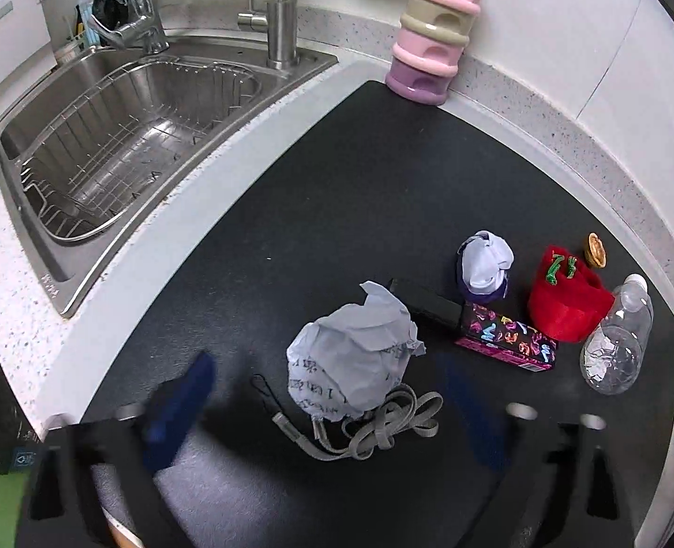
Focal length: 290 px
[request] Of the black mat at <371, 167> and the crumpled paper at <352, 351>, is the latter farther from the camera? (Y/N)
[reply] N.
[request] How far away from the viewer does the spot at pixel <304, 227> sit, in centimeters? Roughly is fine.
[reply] 18
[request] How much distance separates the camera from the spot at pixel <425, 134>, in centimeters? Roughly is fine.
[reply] 24
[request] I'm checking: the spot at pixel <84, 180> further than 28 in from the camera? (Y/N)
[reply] N.
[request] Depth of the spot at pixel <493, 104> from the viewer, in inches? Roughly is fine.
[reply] 11
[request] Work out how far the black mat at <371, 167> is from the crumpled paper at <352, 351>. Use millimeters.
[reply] 156
